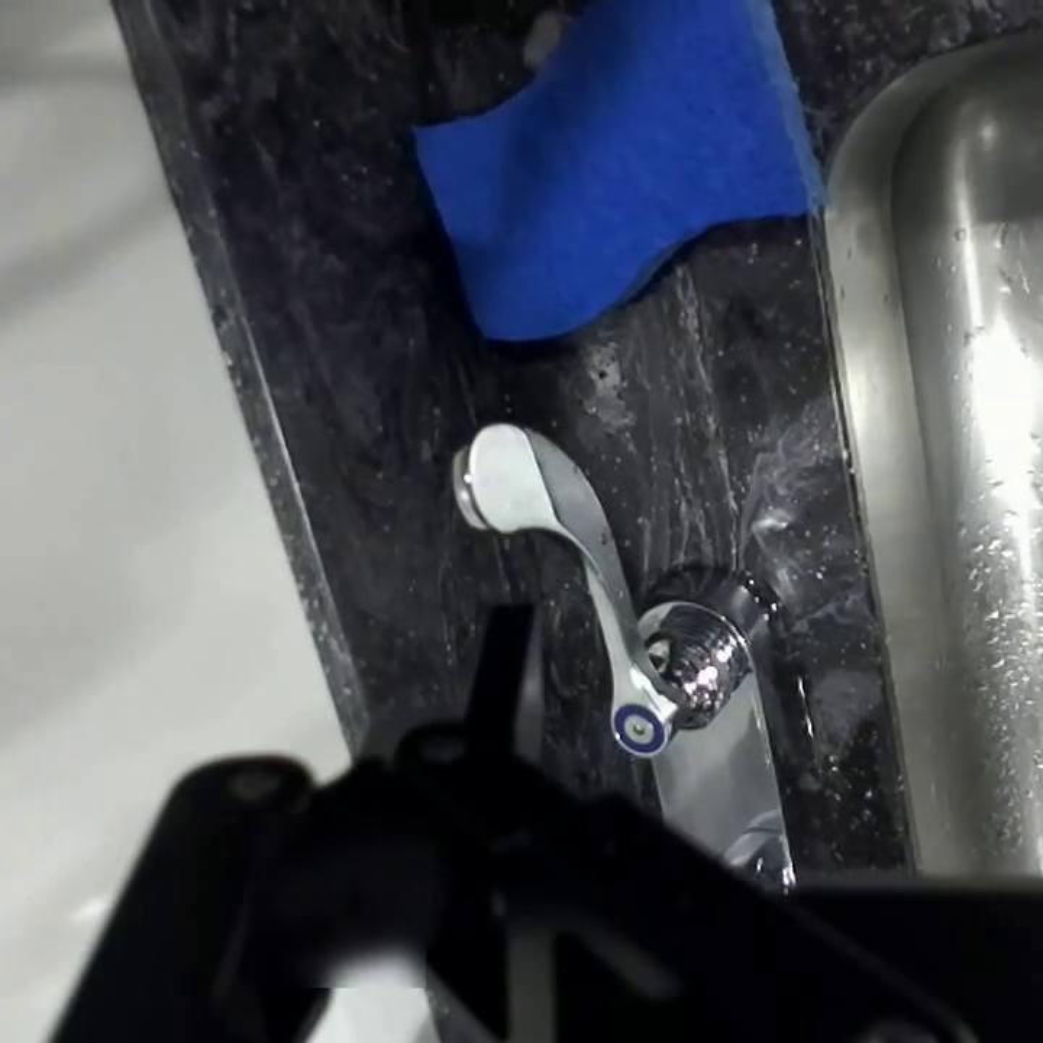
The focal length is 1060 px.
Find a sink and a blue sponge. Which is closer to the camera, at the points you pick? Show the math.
Sink: pixel (875, 433), depth ≈ 35.5 cm
Blue sponge: pixel (616, 174), depth ≈ 30.1 cm
Comparison: 30.1 < 35.5
Closer: blue sponge
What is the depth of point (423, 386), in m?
0.34
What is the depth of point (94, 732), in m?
0.25
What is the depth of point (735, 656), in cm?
34.5
